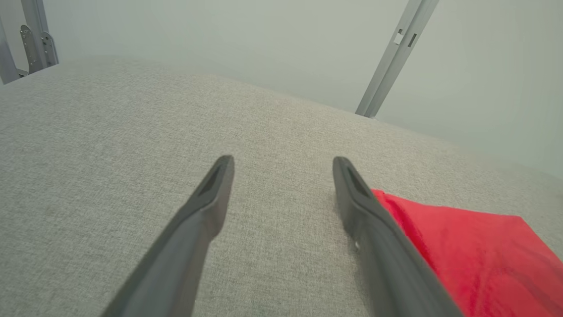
d_depth(the spot at (352, 31), the garment at pixel (482, 260)) (mm) = 435
depth to the spot at (279, 254) (mm) = 193
the spot at (231, 106) vs the spot at (186, 51) nearer = spot at (231, 106)
